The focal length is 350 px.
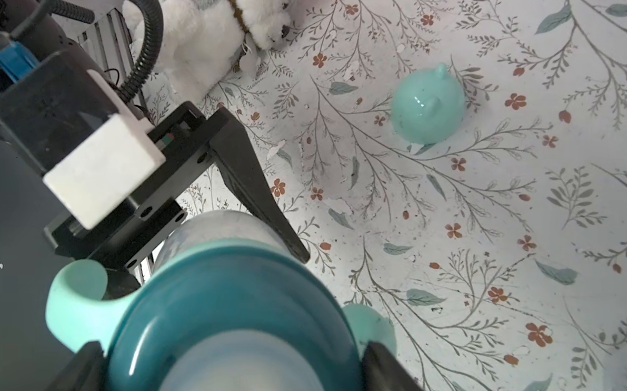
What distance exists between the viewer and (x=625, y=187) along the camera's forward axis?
362mm

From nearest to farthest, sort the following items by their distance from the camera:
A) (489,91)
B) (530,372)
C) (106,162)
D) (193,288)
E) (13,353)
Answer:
(193,288), (106,162), (530,372), (489,91), (13,353)

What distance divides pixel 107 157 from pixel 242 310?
0.215ft

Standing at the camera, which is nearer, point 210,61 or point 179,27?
point 179,27

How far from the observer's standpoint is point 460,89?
1.209ft

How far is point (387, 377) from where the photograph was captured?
8.3 cm

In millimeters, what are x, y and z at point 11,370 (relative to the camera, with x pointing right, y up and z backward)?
(-413, -228, -423)

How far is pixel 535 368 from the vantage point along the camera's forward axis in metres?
0.340

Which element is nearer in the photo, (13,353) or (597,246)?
(597,246)

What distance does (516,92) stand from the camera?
398 millimetres

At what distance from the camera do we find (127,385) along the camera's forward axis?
0.241 feet

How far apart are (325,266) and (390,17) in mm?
289

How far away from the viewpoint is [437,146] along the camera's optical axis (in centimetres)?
39.9

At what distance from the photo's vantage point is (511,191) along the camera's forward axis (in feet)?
1.233

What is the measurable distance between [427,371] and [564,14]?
0.353 metres

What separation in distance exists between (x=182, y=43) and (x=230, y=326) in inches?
15.58

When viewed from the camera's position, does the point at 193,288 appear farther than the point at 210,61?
No

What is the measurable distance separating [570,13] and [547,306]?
0.884ft

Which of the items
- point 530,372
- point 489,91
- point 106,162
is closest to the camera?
point 106,162

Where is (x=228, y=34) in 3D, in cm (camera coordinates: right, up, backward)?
(-10.7, 18.7, -41.5)

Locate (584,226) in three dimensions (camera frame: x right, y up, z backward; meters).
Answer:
(0.218, -0.022, -0.359)

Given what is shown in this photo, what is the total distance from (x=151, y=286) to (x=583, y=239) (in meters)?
0.377

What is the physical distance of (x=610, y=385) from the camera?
0.330m
